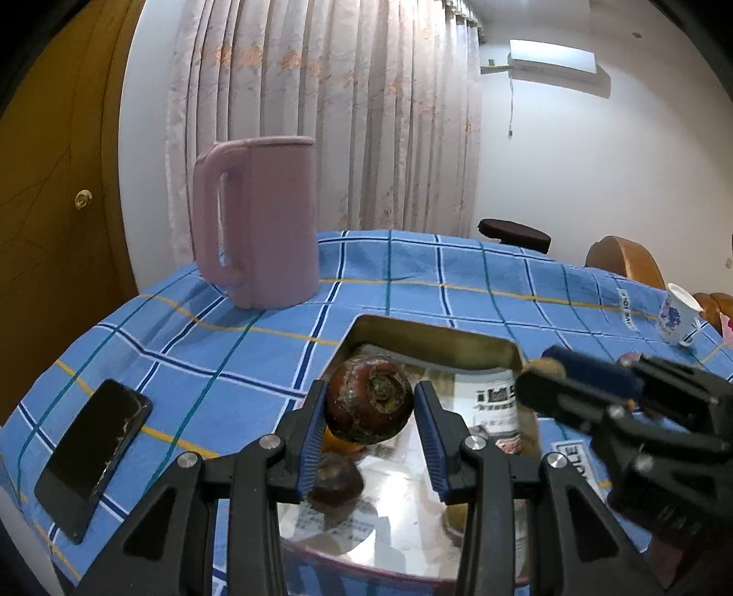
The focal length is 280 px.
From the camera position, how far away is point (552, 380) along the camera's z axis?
3.65 inches

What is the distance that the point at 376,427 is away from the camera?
0.337 feet

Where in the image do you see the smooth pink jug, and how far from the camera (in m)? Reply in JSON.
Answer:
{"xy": [261, 220], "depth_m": 0.295}

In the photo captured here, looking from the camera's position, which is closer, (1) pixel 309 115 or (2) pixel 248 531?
(2) pixel 248 531

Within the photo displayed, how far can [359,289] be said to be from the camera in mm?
400

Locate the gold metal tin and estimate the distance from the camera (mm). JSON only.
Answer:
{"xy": [431, 333], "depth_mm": 244}

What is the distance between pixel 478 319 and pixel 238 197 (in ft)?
1.071

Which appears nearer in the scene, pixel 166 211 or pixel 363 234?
pixel 363 234

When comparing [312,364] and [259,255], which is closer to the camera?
[312,364]

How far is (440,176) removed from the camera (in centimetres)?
187.7

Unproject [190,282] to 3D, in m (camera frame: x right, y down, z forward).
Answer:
(-0.253, -0.048, 0.340)

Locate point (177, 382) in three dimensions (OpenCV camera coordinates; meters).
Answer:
(-0.176, 0.061, 0.210)

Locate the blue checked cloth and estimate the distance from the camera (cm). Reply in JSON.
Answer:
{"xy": [229, 367], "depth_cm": 23.8}

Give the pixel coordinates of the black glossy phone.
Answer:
[92,456]

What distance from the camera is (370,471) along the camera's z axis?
16.4cm

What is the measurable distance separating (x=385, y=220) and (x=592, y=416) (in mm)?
1449

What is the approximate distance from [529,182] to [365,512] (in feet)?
8.985

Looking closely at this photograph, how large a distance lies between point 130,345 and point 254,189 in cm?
22.3

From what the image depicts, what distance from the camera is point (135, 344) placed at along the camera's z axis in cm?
22.7

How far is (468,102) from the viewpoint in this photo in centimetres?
175.3

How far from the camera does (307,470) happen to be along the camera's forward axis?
0.074m
